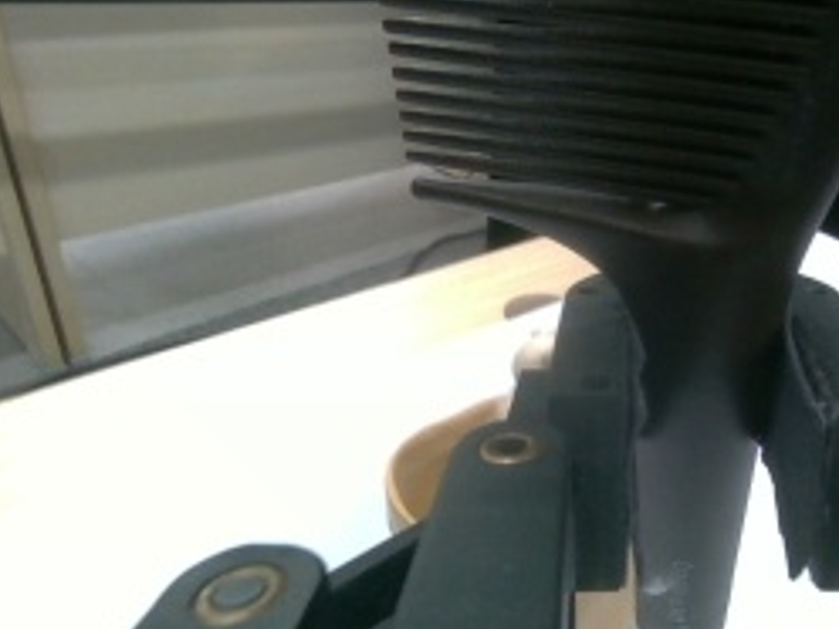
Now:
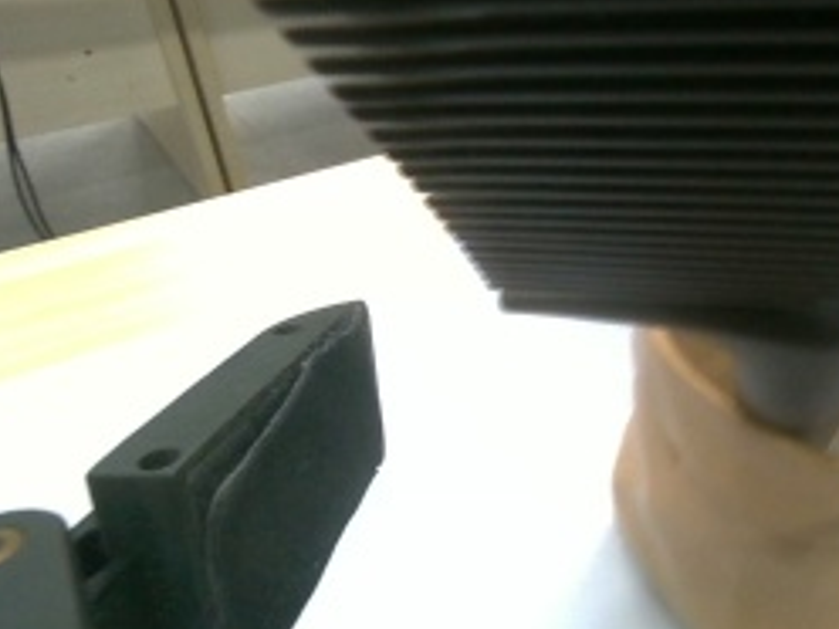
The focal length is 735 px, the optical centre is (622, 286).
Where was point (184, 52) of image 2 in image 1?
[18, 201]
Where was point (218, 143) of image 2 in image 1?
[51, 290]
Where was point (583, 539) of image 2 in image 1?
out of view
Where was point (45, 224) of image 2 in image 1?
out of view
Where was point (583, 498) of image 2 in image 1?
hidden
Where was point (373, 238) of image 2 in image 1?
[213, 410]
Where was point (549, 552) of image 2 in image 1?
out of view
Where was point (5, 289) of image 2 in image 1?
out of view
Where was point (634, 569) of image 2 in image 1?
out of view
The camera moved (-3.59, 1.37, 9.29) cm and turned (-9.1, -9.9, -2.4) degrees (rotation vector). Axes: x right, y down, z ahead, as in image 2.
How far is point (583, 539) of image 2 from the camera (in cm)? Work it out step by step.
In image 1: out of view, so can't triangulate
Estimated depth ~ 17.5 cm
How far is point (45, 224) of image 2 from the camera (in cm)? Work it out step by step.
In image 1: out of view, so can't triangulate
Estimated depth ~ 126.4 cm
